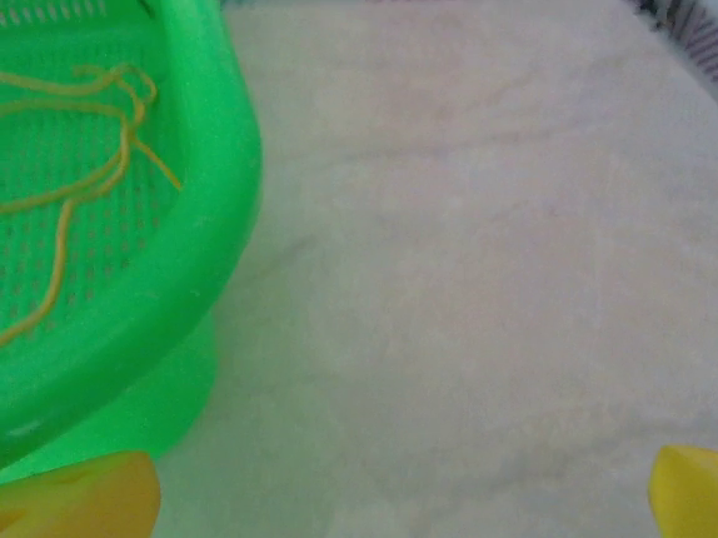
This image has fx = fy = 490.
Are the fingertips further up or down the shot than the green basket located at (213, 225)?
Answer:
down
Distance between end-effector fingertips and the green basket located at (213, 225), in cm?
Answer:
around 6.0 centimeters
